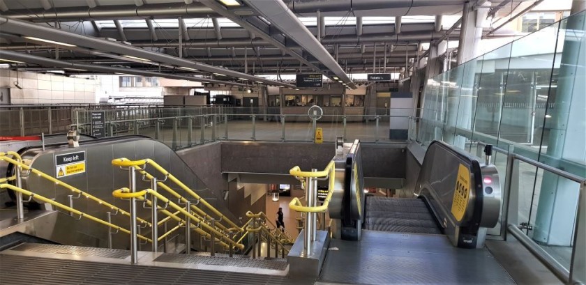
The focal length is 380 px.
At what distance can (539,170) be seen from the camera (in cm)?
409

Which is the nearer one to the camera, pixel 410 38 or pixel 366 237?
pixel 366 237

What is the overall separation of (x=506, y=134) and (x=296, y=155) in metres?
9.39

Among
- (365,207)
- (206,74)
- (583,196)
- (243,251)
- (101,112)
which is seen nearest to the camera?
(583,196)

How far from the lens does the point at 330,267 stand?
133 inches

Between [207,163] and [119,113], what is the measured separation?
12.3ft

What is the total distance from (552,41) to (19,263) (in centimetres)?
595

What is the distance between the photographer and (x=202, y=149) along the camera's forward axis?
13.0m

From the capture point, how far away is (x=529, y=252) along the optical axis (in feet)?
12.3

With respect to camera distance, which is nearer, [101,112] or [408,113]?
[101,112]

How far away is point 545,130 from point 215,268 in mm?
3856

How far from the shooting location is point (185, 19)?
45.2 feet

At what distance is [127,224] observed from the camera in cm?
716

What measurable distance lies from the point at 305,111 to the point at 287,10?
85.3 ft

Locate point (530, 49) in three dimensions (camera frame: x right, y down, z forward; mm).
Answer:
(3065, -1206, 4934)

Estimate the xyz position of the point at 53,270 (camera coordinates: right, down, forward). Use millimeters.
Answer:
(-2121, 1136, 3385)

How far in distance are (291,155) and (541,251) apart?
11182 mm

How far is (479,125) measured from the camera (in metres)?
6.85

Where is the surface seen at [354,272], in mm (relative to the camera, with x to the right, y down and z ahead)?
(522, 1116, 3271)

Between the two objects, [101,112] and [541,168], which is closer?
[541,168]

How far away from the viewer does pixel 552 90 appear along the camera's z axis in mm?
4219

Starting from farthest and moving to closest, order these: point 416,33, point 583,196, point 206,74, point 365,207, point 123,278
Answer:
point 206,74
point 416,33
point 365,207
point 123,278
point 583,196

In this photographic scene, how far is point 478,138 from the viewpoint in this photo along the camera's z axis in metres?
6.70
